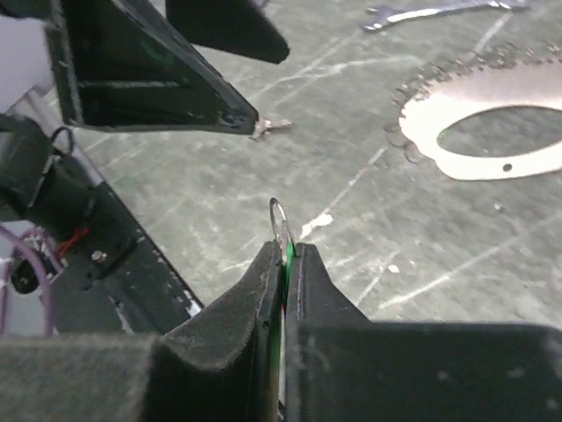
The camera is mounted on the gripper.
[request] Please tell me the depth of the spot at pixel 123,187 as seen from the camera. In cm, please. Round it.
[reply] 57 centimetres
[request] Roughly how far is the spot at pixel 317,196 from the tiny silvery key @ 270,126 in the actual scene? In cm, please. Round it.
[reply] 11 centimetres
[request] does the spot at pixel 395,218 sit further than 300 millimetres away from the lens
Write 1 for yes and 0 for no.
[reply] 1
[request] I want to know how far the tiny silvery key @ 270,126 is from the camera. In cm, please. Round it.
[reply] 51 centimetres
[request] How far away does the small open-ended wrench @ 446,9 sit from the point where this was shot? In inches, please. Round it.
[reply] 19 inches
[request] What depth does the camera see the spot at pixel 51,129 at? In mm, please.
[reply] 683 millimetres
